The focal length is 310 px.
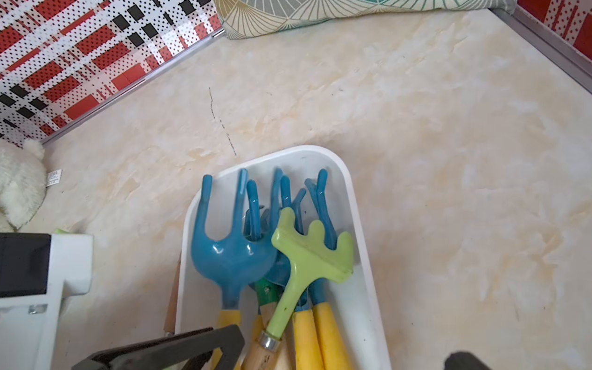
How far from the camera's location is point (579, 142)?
281mm

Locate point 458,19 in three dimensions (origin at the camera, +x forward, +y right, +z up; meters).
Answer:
(0.391, 0.198, 0.186)

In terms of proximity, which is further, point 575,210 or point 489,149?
point 489,149

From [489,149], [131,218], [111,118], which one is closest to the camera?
[489,149]

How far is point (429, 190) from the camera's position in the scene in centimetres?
30.5

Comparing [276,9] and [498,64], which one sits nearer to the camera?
[498,64]

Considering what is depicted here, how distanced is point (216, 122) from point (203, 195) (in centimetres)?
18.6

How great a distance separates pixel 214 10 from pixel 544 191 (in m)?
0.576

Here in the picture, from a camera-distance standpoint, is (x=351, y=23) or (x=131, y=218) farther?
(x=351, y=23)

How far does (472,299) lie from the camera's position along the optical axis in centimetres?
25.0

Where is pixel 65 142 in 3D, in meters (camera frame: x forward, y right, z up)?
(0.569, -0.416, 0.070)

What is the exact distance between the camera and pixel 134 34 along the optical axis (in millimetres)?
579

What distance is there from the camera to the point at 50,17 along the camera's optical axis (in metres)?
0.517

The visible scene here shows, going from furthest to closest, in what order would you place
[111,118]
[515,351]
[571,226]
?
[111,118]
[571,226]
[515,351]

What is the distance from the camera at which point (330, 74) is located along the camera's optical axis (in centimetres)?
42.3

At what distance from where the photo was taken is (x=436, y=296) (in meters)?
0.259

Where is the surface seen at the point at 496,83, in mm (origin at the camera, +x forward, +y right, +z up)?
(334, 211, 98)

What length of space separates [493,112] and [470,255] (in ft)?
0.477

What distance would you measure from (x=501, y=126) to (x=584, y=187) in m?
0.083

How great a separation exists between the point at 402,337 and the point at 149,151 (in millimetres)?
417

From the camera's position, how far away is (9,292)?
0.152 m

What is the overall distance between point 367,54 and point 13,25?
55.4 centimetres

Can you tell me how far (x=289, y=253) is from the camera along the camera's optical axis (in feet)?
0.812
